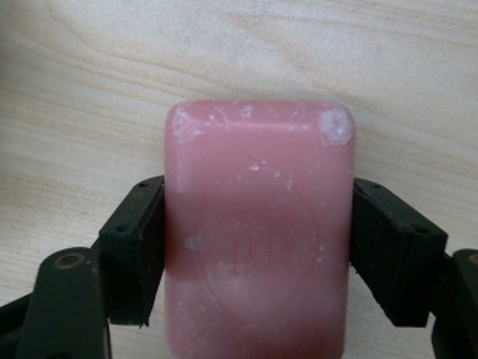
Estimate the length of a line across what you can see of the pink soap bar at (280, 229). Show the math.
Real size ~ 4.6 cm
Edges: (166, 229), (348, 229)
Size in the image = 348 - 166 = 182 px
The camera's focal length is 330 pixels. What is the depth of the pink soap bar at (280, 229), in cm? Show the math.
Distance = focal length * real size / size in the image = 330 * 4.6 / 182 = 8.3 cm
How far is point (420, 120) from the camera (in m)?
0.110
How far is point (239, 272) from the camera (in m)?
0.080
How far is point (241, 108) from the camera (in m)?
0.079
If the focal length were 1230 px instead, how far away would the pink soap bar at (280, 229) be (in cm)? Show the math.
Distance = focal length * real size / size in the image = 1230 * 4.6 / 182 = 31.1 cm
